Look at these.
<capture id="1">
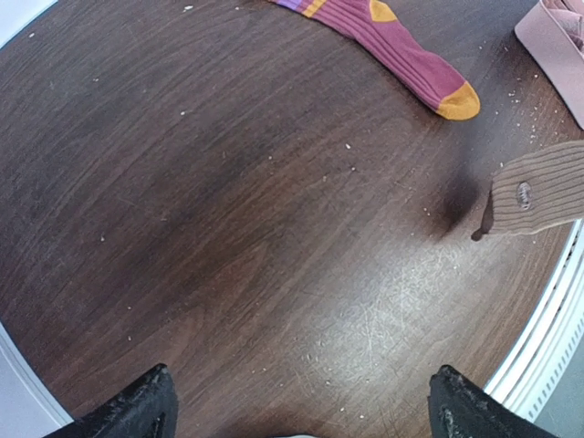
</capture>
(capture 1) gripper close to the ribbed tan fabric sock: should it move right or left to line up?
Right

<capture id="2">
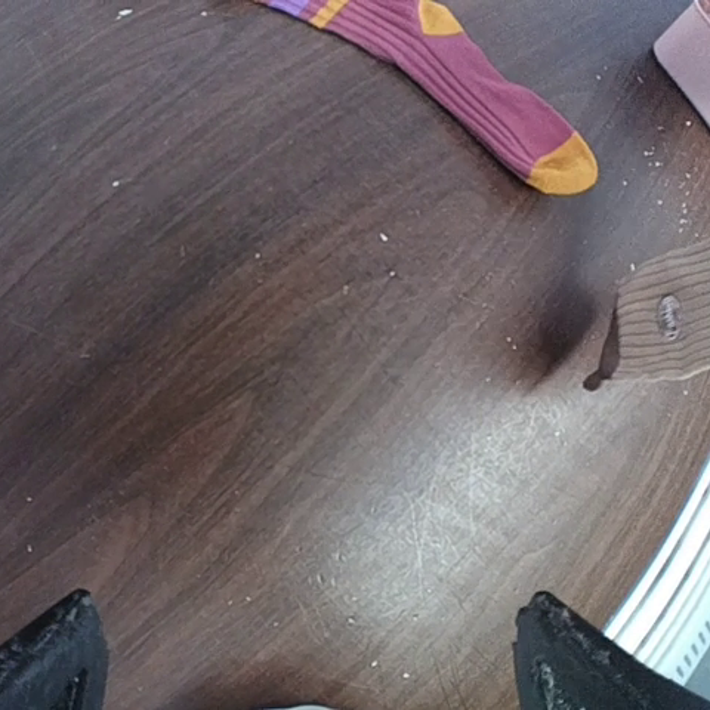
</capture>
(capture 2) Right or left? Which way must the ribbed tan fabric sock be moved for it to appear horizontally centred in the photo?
Left

